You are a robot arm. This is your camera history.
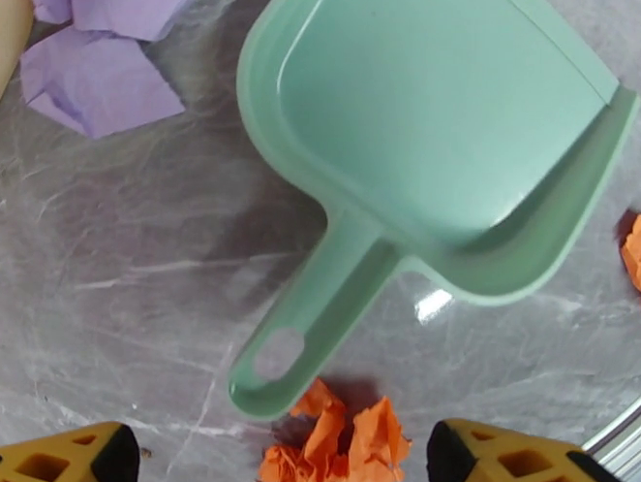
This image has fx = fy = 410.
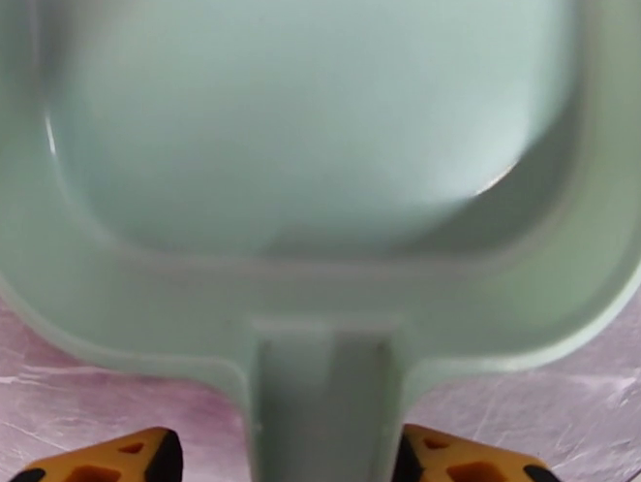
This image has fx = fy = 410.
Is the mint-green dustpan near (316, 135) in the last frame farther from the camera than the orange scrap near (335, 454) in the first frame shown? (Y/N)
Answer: N
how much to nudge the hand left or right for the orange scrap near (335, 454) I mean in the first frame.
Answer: Right by 2.2 centimetres
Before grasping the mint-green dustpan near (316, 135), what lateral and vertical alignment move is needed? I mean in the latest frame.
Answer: Right by 0.4 centimetres; up by 6.7 centimetres
